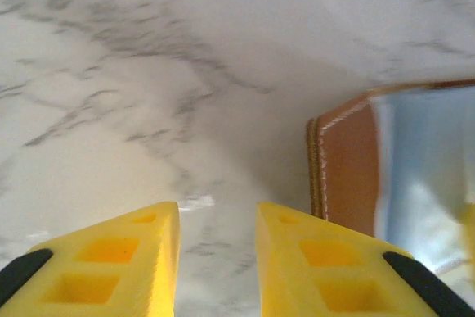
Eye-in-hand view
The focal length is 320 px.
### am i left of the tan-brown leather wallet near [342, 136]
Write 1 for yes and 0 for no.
1

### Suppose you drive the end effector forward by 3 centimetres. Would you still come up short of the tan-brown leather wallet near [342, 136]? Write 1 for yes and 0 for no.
1

